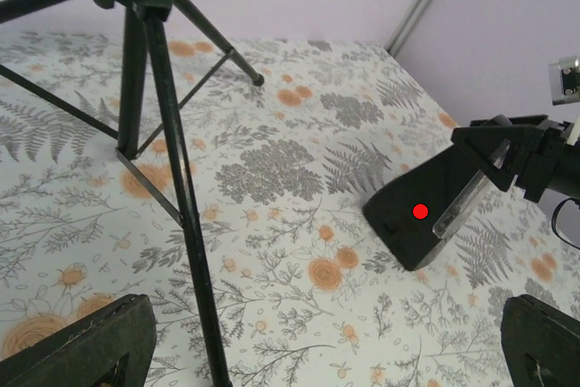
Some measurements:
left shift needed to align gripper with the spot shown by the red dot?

nope

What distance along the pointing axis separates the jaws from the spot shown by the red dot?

12.7 inches

